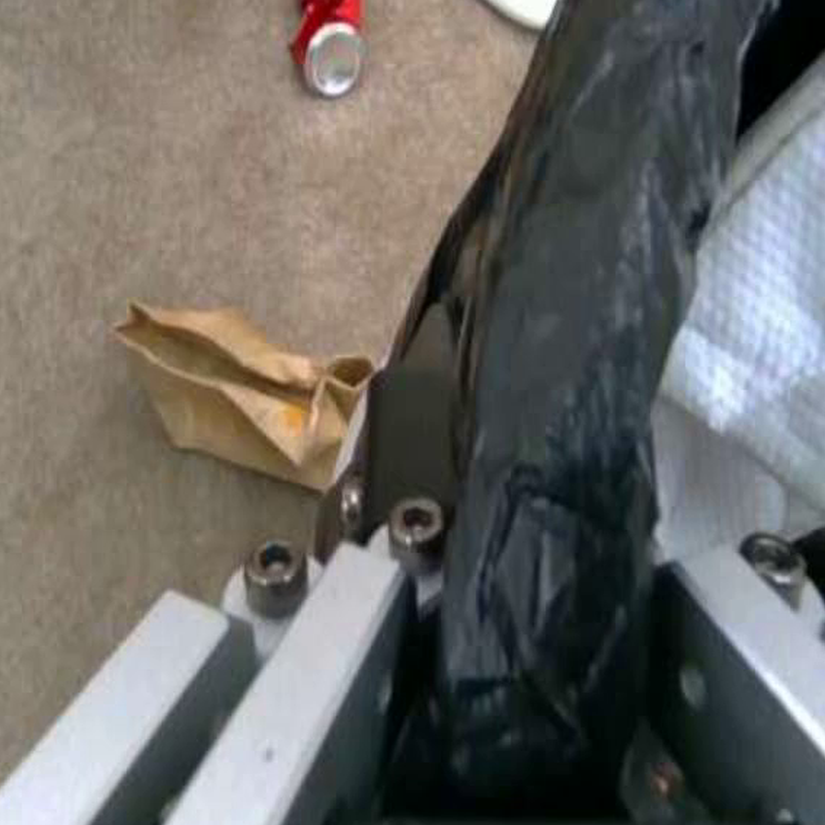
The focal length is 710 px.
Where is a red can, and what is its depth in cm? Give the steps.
Pixel: (331, 47)
Endpoints: (303, 16), (361, 16)
Size in pixels = 361 - 303 = 58 px
Actual size ≈ 5.3 cm
Distance from the camera = focal length · actual size / size in pixels = 710 · 5.3 / 58 = 64.9 cm
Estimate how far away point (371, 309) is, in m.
0.56
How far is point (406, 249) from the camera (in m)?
0.59
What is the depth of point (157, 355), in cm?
48.2
